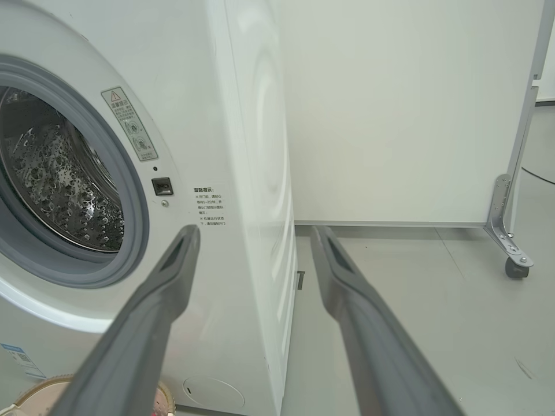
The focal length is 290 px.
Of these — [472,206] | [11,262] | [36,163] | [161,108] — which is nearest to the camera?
[161,108]

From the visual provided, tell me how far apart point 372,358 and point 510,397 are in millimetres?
607

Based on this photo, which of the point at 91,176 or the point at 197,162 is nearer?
the point at 197,162

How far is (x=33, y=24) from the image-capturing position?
22.5 centimetres

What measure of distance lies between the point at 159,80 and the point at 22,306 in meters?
0.429

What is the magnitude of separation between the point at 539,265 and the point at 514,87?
43.4cm

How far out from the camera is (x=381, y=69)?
70.4 centimetres

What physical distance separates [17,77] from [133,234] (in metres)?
0.192

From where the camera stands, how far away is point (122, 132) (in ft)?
0.870

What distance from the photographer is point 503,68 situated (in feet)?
2.234

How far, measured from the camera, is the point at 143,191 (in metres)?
0.293

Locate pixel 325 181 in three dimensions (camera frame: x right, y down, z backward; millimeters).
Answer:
(130, -76, -831)

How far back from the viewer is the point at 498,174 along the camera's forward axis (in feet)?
2.539

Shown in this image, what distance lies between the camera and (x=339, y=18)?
670mm

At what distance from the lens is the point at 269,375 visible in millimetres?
380

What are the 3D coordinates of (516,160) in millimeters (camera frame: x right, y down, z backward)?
(582, -114, -755)

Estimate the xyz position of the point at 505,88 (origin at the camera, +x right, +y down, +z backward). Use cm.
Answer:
(50.8, -26.8, -69.5)

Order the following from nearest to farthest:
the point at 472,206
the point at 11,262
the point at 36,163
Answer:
the point at 11,262
the point at 36,163
the point at 472,206

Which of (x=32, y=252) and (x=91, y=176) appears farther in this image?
(x=91, y=176)

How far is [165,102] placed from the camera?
23.4 cm

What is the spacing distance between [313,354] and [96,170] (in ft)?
2.190

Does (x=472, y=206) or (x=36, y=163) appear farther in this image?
(x=472, y=206)

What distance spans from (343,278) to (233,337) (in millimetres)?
313
